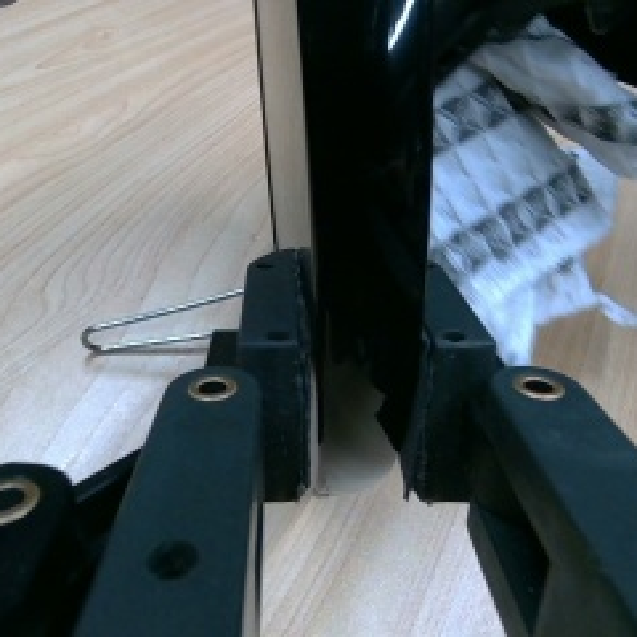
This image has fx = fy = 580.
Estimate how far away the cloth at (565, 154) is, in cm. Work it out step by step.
Actual size ≈ 8.3 cm
Edges: (562, 315), (568, 39)
Apparent size = √((568 - 562)² + (315 - 39)²) = 276 px
Distance = focal length · actual size / apparent size = 580 · 8.3 / 276 = 17.4 cm
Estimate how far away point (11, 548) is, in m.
0.05
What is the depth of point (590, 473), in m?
0.06
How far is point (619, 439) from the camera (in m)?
0.07
